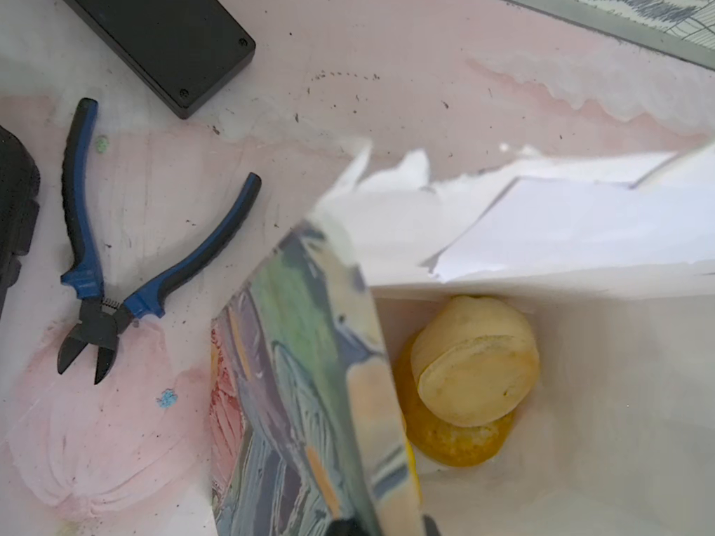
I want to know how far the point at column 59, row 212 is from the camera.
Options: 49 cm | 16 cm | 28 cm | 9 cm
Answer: 28 cm
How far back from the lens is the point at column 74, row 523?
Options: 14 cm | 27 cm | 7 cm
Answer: 27 cm
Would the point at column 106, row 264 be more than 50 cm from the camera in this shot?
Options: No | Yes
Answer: No
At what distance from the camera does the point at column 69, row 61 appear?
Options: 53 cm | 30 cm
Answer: 30 cm
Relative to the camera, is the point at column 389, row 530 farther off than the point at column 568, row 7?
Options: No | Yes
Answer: No
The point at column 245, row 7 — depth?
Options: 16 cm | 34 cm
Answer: 34 cm
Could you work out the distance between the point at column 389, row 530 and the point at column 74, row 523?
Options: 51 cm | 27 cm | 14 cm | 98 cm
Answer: 27 cm
